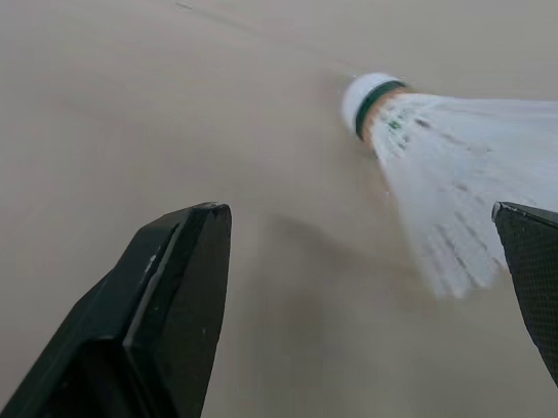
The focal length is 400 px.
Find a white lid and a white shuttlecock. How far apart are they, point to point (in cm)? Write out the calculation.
White lid: pixel (365, 83), depth ≈ 15.2 cm
White shuttlecock: pixel (453, 155), depth ≈ 14.3 cm
Offset in the image plane ≈ 4.1 cm
Depth offset = 15.2 − 14.3 = 0.9 cm
Straight-line distance = √(offset in the image plane² + depth offset²) = √(4.1² + 0.9²) = 4.2 cm
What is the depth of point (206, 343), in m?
0.076
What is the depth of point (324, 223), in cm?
13.0
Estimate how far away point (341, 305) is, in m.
0.111
